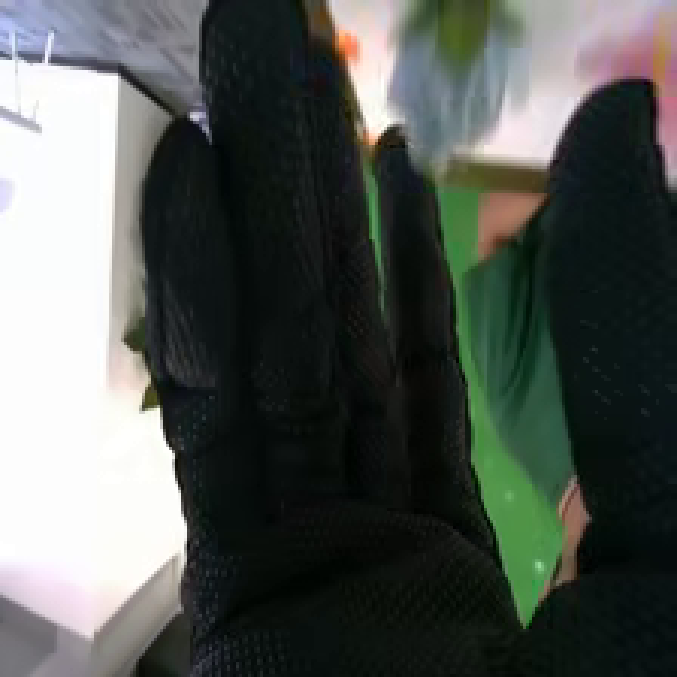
What's the additional depth of the spot at pixel <551, 110> compared with the pink bloom located at <624, 49>, in mm? Tell me briefly.
45 millimeters behind.

How far is the pink bloom located at <624, 49> from the spot at pixel <551, 110>, in mm? Tell me briefly.
Around 46 millimeters.

